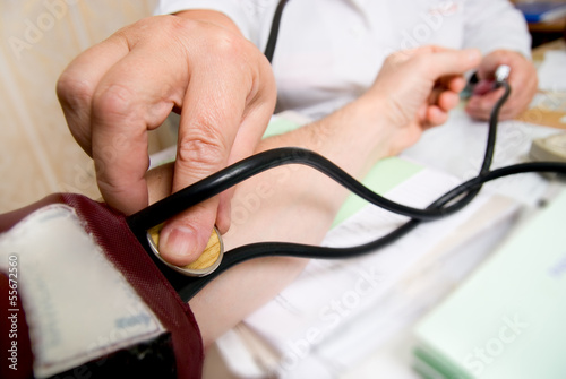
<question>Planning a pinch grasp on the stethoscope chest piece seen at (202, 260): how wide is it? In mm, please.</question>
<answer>43 mm.</answer>
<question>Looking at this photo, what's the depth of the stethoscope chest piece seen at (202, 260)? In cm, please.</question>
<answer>23.8 cm.</answer>
